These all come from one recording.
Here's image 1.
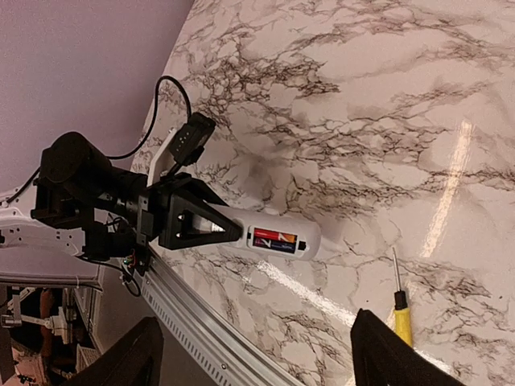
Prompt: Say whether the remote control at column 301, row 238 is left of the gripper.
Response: no

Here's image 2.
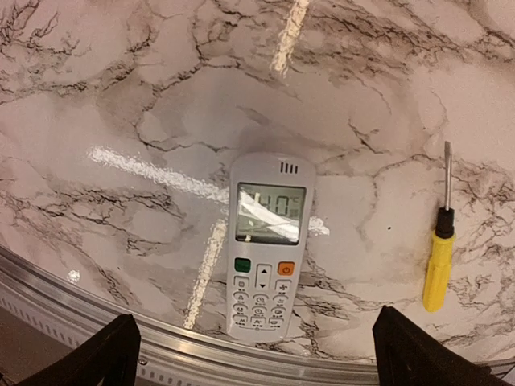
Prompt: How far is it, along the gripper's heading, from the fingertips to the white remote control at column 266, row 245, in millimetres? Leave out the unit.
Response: 66

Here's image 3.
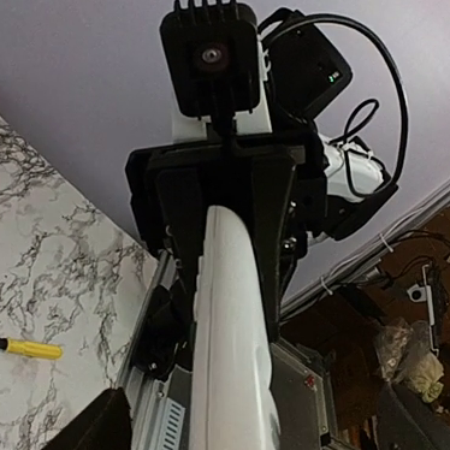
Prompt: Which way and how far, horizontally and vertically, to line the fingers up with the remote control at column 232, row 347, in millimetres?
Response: left 5 and up 13

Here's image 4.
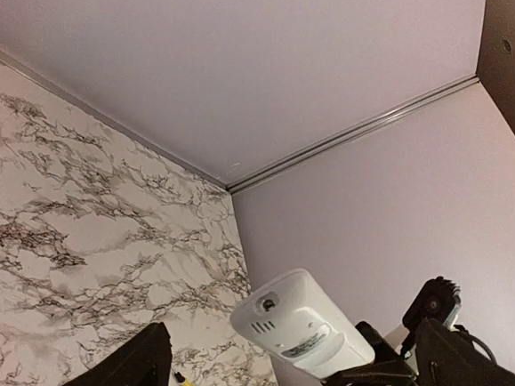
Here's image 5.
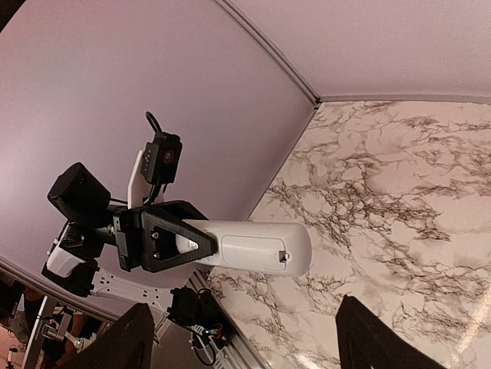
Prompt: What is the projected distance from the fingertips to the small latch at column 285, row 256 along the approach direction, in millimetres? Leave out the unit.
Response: 92

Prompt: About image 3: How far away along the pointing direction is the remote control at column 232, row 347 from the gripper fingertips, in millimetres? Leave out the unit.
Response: 10

